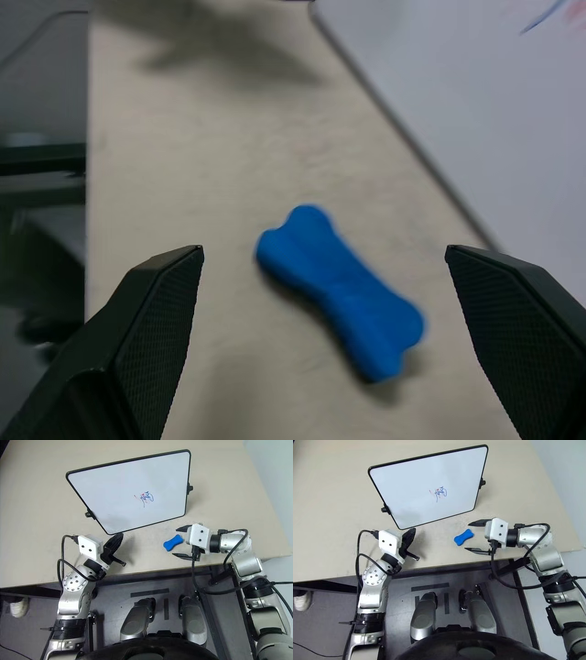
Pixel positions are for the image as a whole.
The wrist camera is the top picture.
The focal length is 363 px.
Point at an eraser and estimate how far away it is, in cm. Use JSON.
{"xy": [340, 305], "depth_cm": 15.0}
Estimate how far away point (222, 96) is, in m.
0.217
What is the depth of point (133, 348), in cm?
6.1
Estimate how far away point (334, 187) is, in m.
0.197
